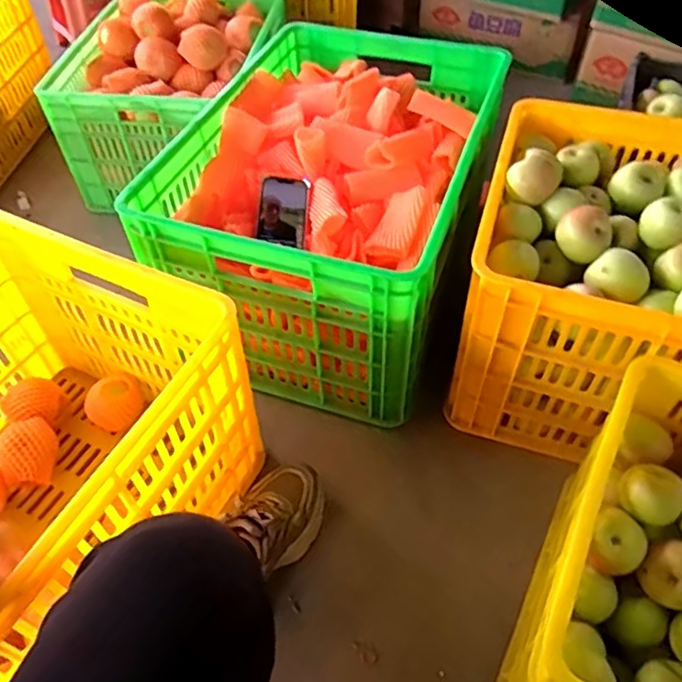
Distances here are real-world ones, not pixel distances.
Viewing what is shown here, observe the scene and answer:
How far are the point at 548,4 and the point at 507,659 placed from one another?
132.7cm

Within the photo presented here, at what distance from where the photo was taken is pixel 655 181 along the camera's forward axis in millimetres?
807

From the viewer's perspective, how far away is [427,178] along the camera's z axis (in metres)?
0.890

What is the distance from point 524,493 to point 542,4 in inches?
44.02

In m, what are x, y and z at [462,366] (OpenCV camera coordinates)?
(0.169, 0.035, 0.834)

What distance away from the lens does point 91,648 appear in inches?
13.48

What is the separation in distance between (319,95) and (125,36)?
49.8 centimetres

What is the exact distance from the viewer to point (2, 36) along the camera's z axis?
126.4cm

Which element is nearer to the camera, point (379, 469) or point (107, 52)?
point (379, 469)

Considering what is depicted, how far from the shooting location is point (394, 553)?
81.1 centimetres

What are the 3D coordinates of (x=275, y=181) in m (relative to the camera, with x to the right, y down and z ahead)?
(-0.097, -0.238, 0.892)

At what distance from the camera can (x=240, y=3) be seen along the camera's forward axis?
1.362m

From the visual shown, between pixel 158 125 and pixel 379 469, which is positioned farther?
pixel 158 125

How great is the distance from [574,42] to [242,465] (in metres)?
1.244

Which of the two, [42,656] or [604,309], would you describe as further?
[604,309]

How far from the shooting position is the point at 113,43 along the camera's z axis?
3.901 ft

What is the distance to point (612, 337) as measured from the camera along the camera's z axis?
69.4 cm

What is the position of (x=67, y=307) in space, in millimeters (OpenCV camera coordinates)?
(-390, -48, 854)

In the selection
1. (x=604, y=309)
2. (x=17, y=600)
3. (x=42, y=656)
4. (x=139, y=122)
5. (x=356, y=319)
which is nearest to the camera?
(x=42, y=656)

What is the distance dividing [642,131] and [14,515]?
3.535 ft

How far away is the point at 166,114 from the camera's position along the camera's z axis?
3.520ft

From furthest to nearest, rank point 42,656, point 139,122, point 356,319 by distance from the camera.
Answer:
1. point 139,122
2. point 356,319
3. point 42,656

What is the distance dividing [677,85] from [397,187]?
610 millimetres
